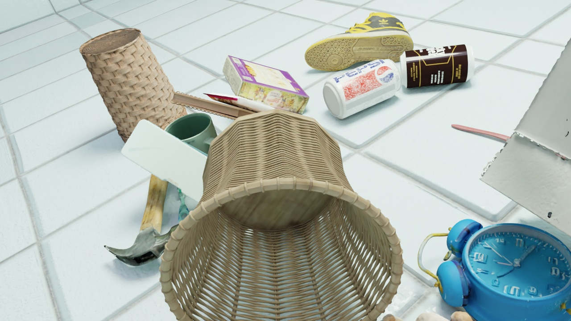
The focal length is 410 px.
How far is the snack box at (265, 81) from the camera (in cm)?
84.2
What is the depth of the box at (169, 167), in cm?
61.9
